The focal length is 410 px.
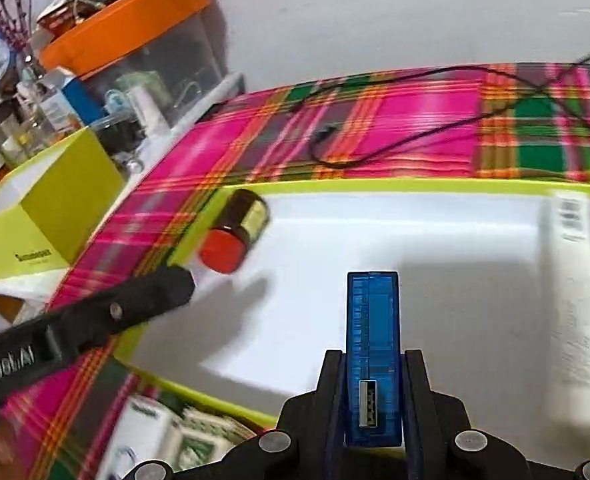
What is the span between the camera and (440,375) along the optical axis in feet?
0.579

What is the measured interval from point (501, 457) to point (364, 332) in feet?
0.178

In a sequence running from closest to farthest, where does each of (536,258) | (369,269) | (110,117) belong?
(536,258) < (369,269) < (110,117)

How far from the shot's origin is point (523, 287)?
18.8 centimetres

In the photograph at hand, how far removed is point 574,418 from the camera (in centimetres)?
10.9

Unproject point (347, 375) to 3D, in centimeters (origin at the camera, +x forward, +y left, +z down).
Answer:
(10.7, -1.4, 3.7)

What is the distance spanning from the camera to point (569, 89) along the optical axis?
30.1cm

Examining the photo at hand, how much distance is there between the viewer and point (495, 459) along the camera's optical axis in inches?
2.57

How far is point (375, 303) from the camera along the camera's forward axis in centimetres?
11.7

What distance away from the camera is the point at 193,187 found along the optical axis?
0.420 metres

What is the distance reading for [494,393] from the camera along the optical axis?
0.519ft

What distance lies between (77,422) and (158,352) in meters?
0.097

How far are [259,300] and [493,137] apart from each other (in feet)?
0.709

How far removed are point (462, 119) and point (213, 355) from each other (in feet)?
0.889

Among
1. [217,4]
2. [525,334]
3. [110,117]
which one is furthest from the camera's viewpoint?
[217,4]

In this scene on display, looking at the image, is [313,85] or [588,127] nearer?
[588,127]

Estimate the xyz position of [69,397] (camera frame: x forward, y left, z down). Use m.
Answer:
(0.278, 0.188, 0.120)

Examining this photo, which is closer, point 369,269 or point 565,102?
point 369,269

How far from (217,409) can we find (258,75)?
2.139 ft

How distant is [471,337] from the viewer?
0.183 m

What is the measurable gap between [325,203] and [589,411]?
0.686 ft

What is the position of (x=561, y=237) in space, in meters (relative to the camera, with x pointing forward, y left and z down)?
(0.163, -0.123, -0.002)

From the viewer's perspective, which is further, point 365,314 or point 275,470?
point 365,314
